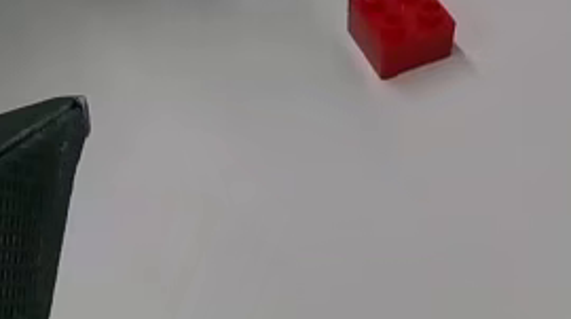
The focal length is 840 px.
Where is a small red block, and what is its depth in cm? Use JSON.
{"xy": [402, 26], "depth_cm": 30.7}
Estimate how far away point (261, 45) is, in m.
0.328
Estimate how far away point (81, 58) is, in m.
0.325
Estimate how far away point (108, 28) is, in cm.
33.5
